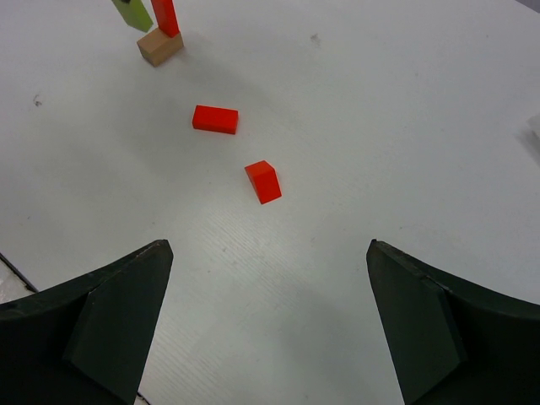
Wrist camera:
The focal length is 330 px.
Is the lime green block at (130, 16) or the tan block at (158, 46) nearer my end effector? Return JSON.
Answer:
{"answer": "lime green block"}
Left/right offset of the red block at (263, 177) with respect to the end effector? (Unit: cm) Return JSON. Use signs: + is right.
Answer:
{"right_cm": -0.5}
